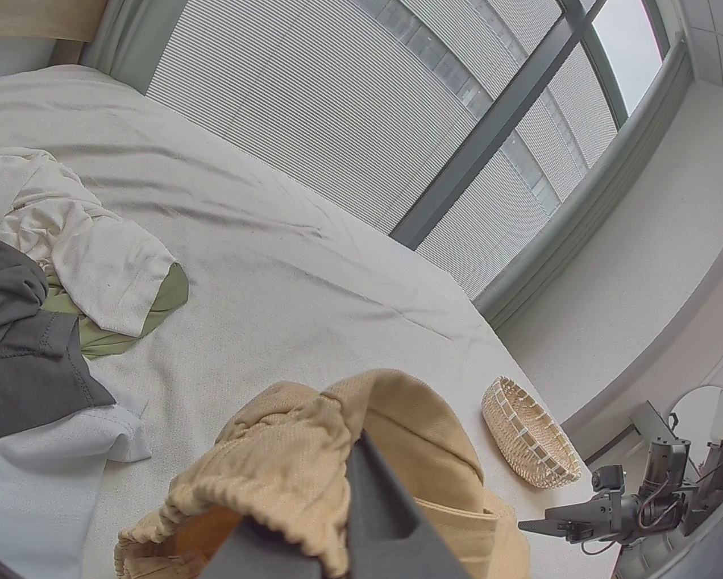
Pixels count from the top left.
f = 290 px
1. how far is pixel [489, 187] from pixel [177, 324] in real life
1533 mm
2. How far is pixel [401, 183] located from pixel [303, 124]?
556 mm
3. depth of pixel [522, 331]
1905 mm
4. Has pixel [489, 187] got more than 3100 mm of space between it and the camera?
No
